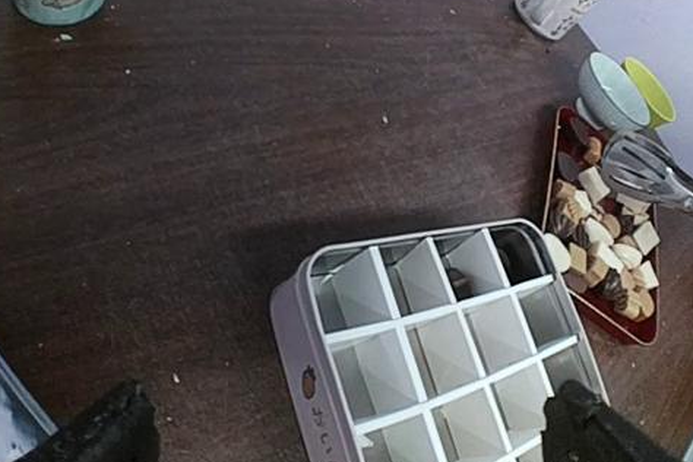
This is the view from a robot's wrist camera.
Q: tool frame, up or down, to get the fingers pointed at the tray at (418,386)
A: down
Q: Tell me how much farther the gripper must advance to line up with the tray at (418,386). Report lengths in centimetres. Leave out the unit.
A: 9.6
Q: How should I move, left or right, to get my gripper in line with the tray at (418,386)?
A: right
